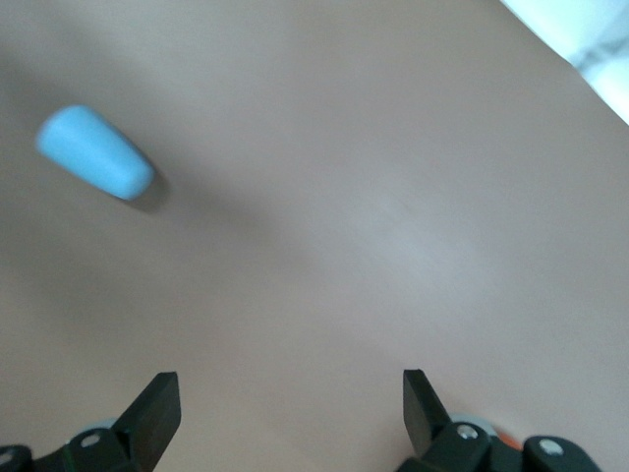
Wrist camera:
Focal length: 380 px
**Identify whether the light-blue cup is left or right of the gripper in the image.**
Left.

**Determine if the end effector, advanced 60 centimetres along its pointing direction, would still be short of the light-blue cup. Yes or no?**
No.

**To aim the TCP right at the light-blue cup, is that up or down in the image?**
Up.

